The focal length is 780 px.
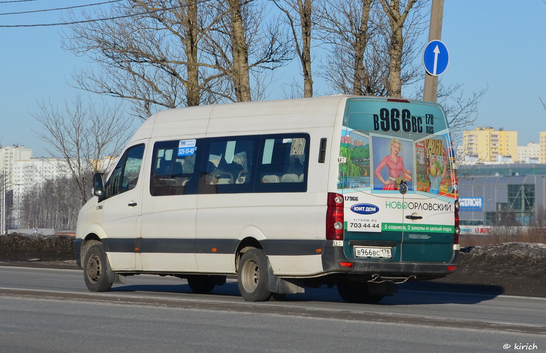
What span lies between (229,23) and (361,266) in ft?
50.7

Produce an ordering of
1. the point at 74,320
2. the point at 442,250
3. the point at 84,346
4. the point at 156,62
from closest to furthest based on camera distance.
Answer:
the point at 84,346 < the point at 74,320 < the point at 442,250 < the point at 156,62

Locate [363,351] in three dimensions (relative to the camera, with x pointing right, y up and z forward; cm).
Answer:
(78, -152, 675)

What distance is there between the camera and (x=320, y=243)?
9.86m

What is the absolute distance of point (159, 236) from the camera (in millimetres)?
11914

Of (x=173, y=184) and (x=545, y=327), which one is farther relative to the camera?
(x=173, y=184)

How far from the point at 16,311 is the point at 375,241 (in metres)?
4.62

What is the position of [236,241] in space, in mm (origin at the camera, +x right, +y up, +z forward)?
(-519, -915, 10922)

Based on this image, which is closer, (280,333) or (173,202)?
(280,333)

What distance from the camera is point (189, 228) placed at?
11500mm

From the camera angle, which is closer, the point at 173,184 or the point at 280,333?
the point at 280,333

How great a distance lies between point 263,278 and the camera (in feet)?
34.7

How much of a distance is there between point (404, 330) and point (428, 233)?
2.66 metres

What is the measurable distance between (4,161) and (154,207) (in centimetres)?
6538

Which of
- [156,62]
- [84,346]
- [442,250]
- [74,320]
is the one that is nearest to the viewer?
[84,346]

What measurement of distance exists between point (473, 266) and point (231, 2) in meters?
11.0

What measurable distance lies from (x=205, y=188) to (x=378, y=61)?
1182 centimetres

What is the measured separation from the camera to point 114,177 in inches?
514

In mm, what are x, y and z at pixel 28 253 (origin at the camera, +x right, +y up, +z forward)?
(-8204, -2580, 26062)

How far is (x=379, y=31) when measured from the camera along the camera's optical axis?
69.3 feet

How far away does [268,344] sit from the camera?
23.5ft

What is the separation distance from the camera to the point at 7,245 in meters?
27.2

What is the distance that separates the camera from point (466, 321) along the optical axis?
852cm
